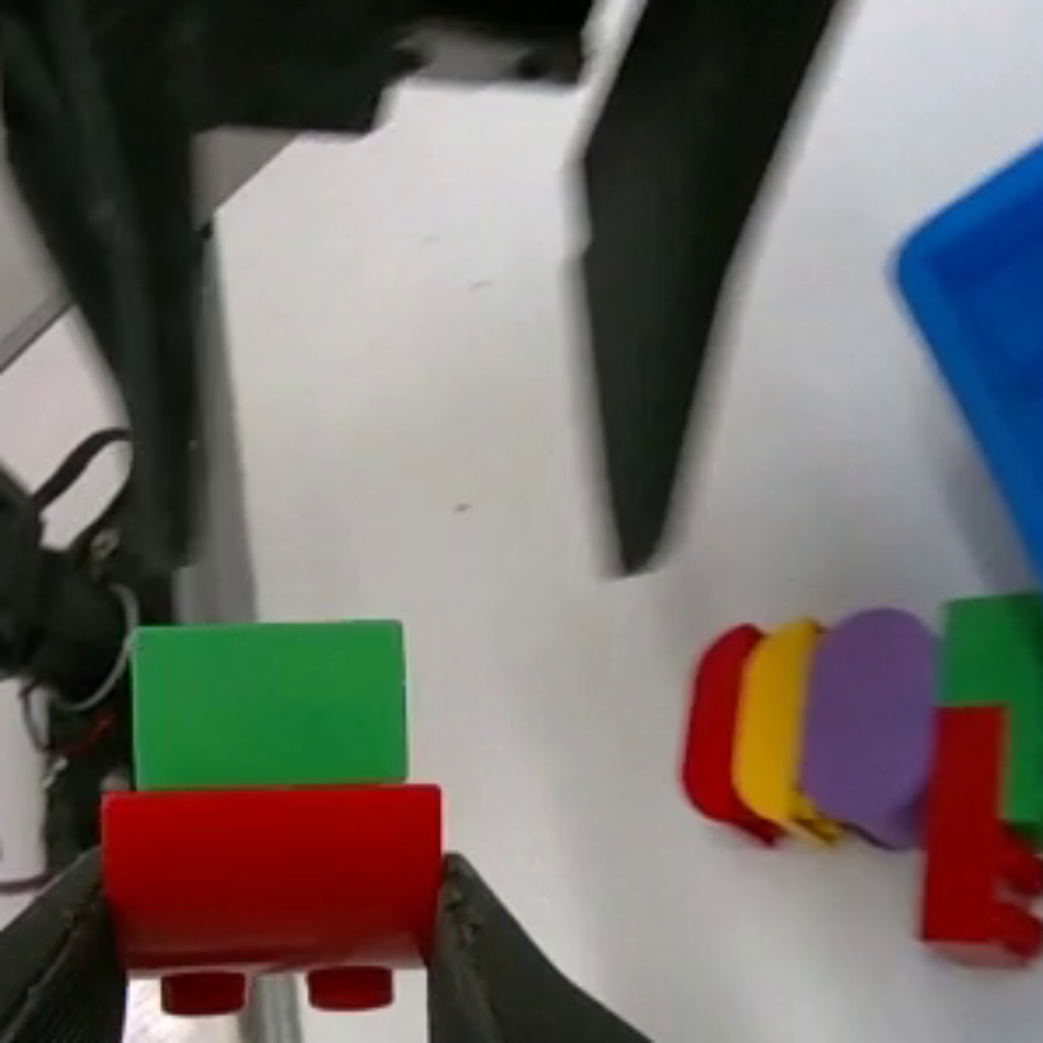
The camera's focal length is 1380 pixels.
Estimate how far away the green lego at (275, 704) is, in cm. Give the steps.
True span ≈ 3.0 cm
Opposite edges: (135, 709), (404, 700)
Span in pixels = √((404 - 135)² + (709 - 700)²) = 269 px
Depth = focal length × true span / span in pixels = 1380 × 3.0 / 269 = 15.4 cm
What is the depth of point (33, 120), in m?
0.197
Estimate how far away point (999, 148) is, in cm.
45.0
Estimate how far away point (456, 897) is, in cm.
12.9
